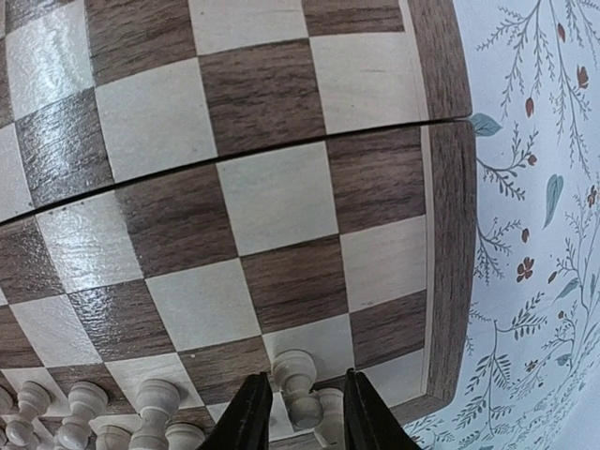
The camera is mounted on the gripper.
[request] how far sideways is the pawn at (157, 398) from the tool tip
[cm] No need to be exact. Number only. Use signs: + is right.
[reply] -5
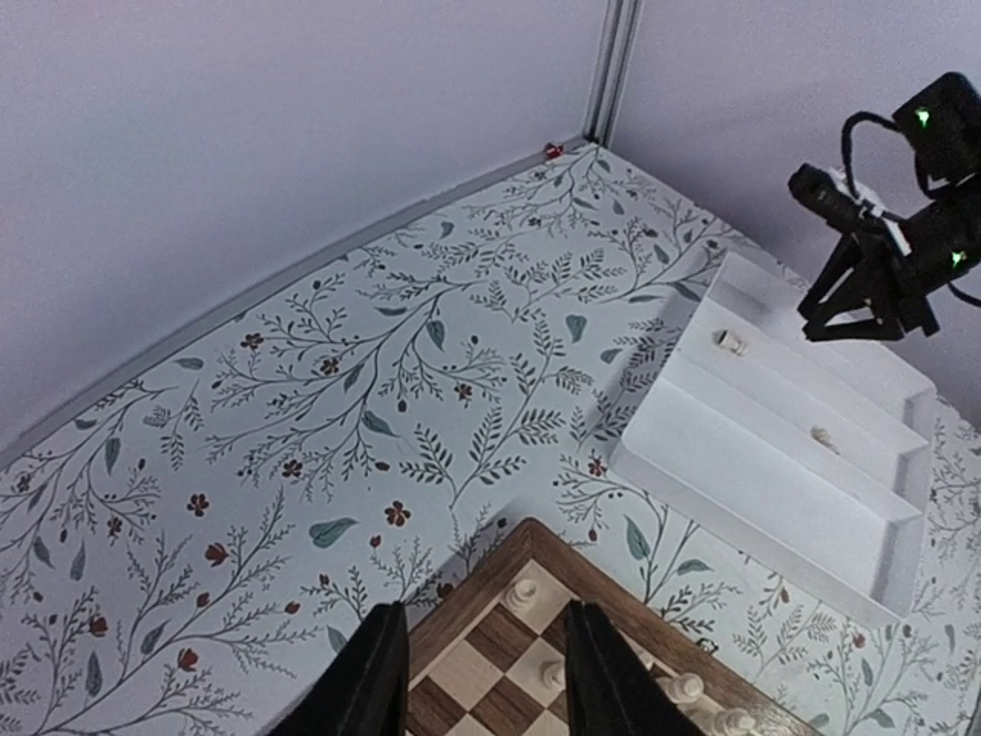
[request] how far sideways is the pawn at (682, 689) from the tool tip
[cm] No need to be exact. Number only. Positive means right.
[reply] 10
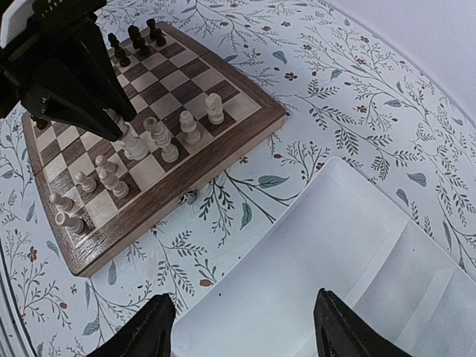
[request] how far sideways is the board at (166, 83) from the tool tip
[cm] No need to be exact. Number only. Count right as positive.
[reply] -9
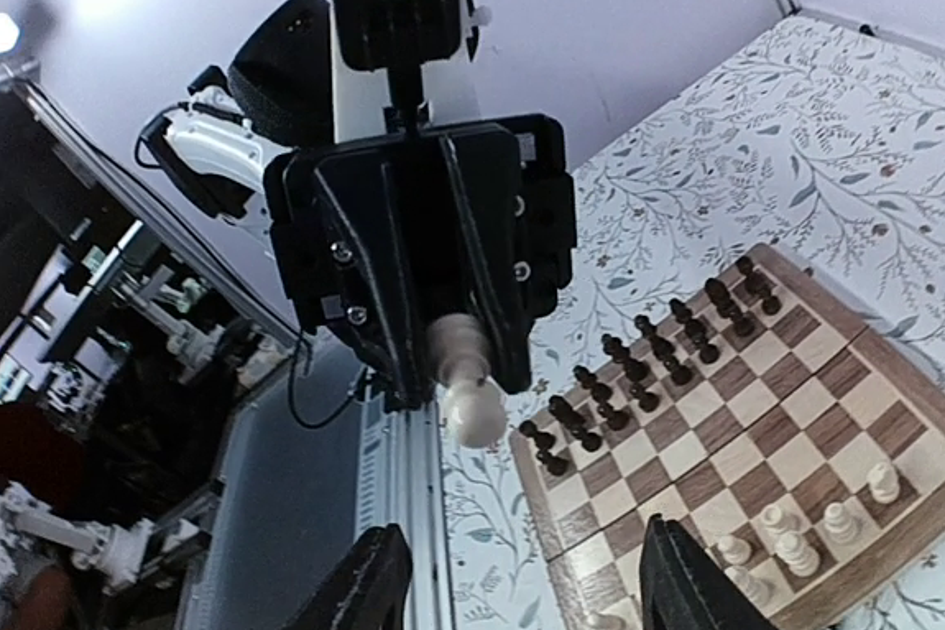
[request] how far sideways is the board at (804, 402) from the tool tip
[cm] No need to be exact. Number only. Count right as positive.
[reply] 19
